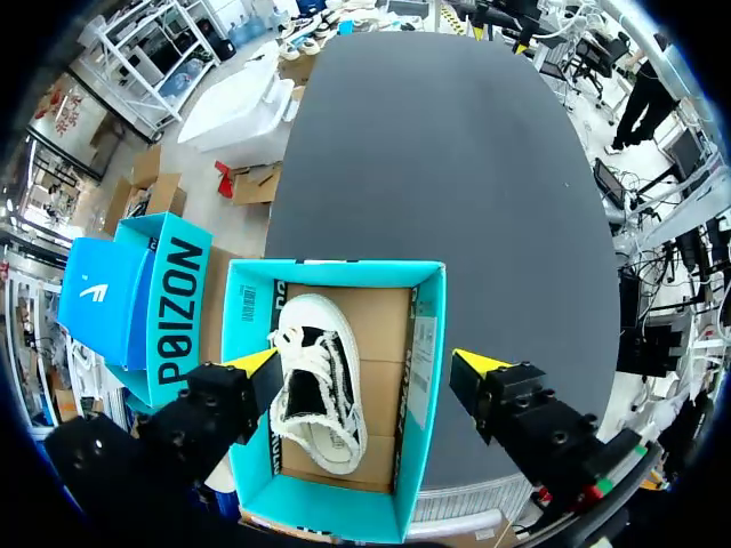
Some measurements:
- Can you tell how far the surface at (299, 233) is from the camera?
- 386 mm
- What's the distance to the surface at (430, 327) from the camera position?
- 222 mm
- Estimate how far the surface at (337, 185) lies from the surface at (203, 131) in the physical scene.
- 621 mm
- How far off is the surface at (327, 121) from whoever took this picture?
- 429 mm
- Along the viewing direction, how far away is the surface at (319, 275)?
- 274 mm
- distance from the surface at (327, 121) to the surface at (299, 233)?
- 252 mm
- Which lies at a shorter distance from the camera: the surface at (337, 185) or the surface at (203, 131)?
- the surface at (337, 185)
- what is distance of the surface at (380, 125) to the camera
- 410 mm
